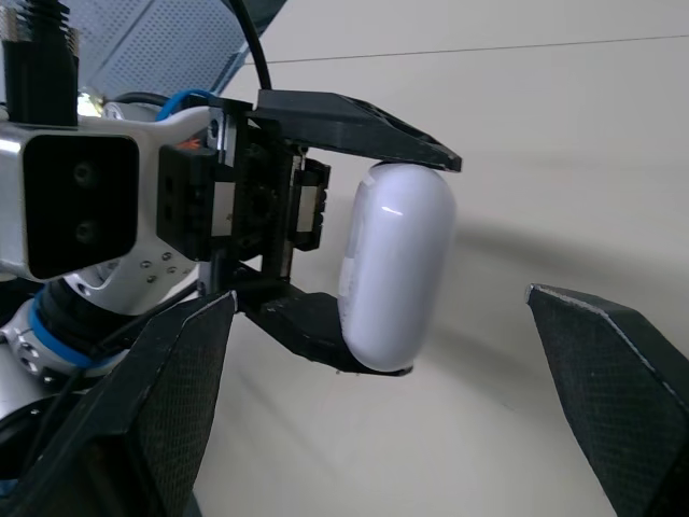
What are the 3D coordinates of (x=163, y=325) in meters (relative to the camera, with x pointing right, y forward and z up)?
(-0.033, 0.076, -0.012)

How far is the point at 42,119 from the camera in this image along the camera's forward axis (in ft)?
0.422

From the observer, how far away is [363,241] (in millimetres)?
99

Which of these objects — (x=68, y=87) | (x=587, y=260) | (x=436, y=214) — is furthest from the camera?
(x=587, y=260)

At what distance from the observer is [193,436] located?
0.074 meters

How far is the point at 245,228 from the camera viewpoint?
0.513 ft

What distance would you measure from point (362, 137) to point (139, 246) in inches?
3.90

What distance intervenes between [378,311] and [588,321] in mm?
42

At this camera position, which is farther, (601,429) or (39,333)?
(39,333)

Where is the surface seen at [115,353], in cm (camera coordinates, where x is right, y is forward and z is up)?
(-14.4, 26.0, -5.8)

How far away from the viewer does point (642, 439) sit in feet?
0.209

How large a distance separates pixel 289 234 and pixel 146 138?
6.2cm

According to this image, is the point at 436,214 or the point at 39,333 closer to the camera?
the point at 436,214

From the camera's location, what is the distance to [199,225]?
0.466 ft

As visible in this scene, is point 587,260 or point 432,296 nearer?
point 432,296

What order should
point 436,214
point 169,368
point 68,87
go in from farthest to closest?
point 68,87, point 436,214, point 169,368

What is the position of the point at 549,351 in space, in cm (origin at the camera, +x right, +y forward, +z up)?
(4.6, 9.4, -2.0)

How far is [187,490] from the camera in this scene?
0.234 ft

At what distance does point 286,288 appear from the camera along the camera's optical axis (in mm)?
169

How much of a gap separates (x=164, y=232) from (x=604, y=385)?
5.63 inches

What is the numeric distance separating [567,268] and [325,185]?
141 mm

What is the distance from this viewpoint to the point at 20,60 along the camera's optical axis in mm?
123

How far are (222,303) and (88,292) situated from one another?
175 mm
